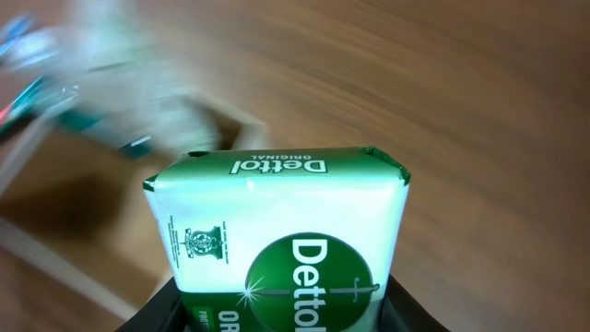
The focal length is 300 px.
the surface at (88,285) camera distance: 0.331 metres.
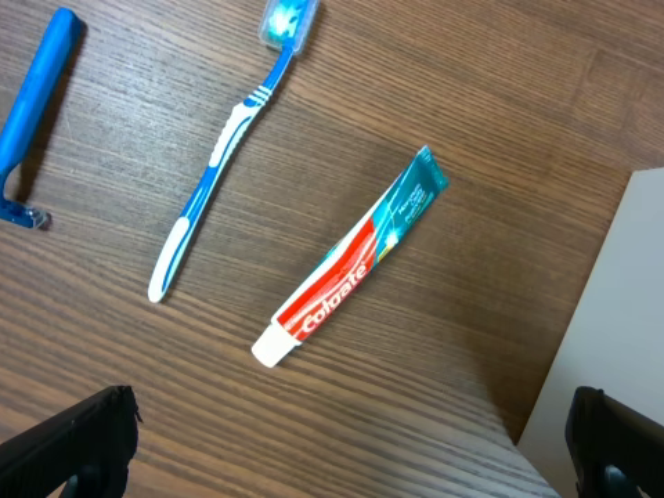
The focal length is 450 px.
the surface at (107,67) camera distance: 0.242 metres.
